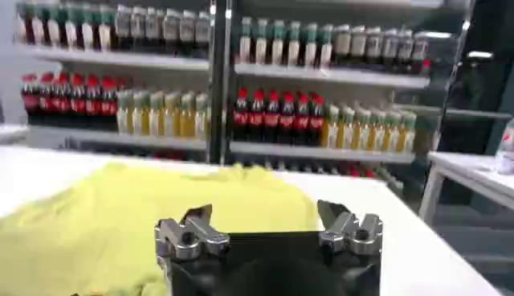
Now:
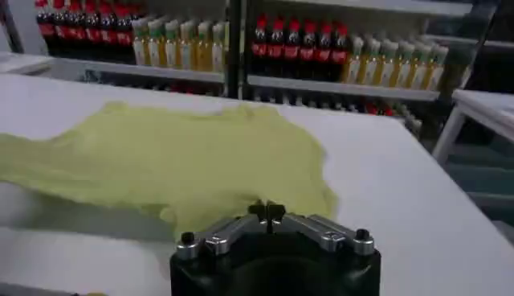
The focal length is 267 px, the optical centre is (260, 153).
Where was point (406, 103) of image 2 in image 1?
[385, 166]
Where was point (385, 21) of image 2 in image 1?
[356, 92]
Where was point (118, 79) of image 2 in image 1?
[98, 147]
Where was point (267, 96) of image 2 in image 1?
[250, 161]
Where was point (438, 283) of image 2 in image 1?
out of view
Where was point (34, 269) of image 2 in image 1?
out of view
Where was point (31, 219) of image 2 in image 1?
out of view
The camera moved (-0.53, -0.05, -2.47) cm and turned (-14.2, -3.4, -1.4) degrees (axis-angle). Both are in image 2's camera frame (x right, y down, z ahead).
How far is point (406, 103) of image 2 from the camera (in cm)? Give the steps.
Same point in image 1: (385, 166)
Lens distortion: small
Without the rotation = (385, 166) rotated by (14.2, 3.4, 1.4) degrees = (408, 102)
Shift in x = 408 − 406 = 2 px, too small to triangulate
Depth ≈ 145.7 cm
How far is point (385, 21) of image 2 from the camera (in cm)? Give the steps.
Same point in image 1: (356, 92)
Lens distortion: small
Without the rotation = (356, 92) rotated by (14.2, 3.4, 1.4) degrees = (387, 17)
Shift in y = 17 − 21 = -4 px, too small to triangulate
Depth ≈ 139.5 cm
